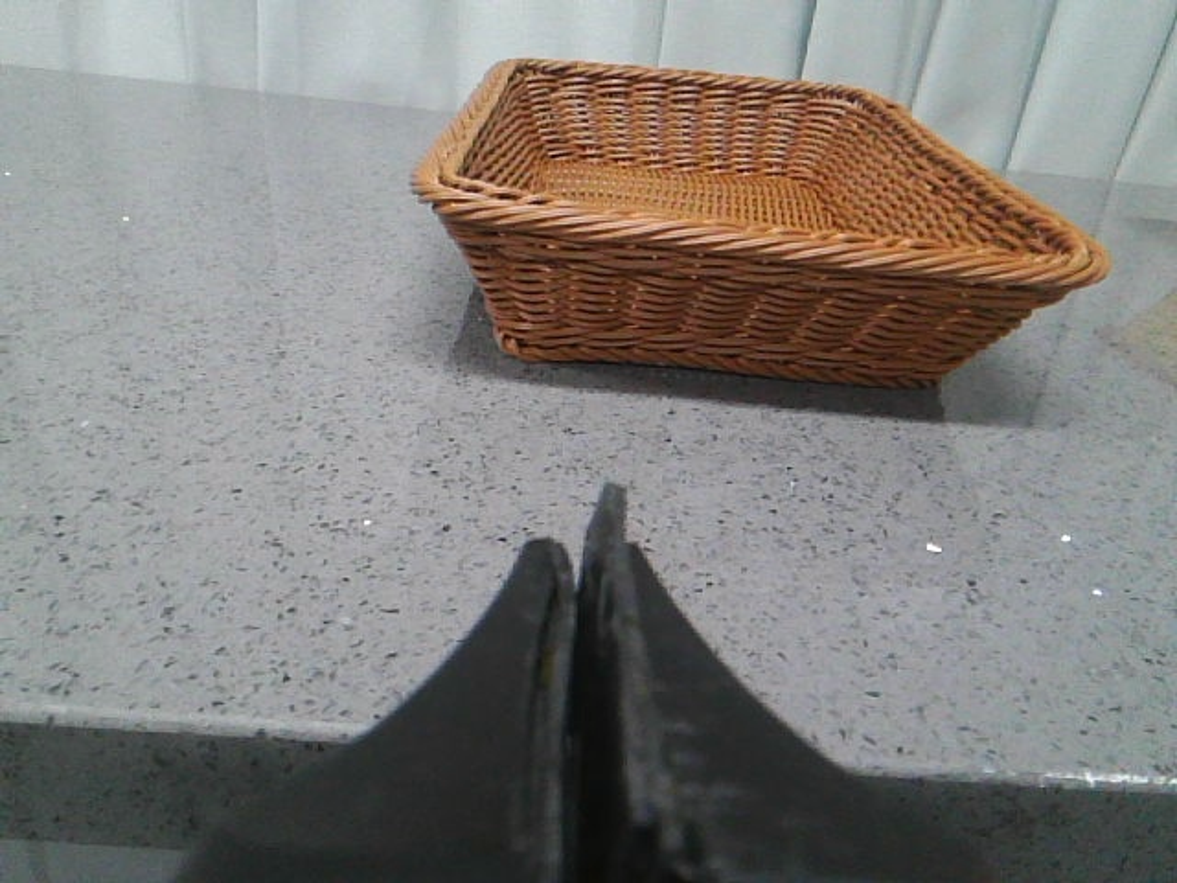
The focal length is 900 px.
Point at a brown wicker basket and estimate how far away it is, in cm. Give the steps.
Location: (745, 225)
Edges: (429, 201), (1102, 251)
Size in pixels = sqrt((1102 - 429)^2 + (251 - 201)^2) = 675 px
Actual size: about 22.7 cm
Depth = focal length * actual size / size in pixels = 900 * 22.7 / 675 = 30.3 cm
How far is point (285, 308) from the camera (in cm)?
36.1
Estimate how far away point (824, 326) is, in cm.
31.7
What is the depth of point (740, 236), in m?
0.284
